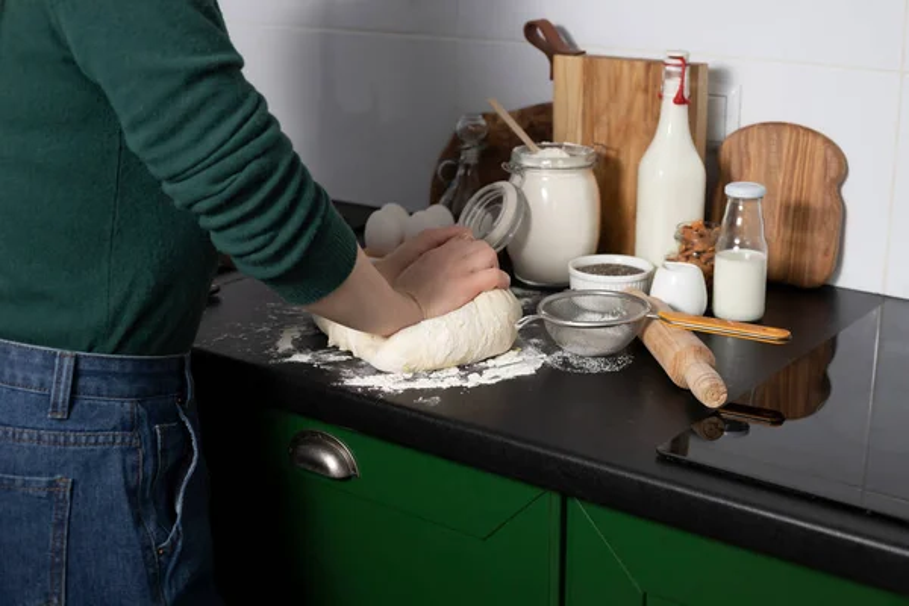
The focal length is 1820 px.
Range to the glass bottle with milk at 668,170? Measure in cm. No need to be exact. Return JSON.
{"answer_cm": 222}
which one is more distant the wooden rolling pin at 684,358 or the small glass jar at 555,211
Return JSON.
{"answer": "small glass jar"}
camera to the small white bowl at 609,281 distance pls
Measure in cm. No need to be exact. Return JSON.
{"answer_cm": 217}
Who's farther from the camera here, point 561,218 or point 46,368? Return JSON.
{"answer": "point 561,218"}
